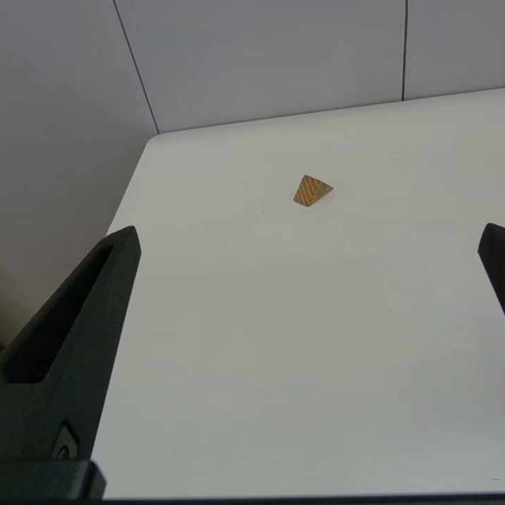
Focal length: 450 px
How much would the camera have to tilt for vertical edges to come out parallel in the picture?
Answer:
40 deg
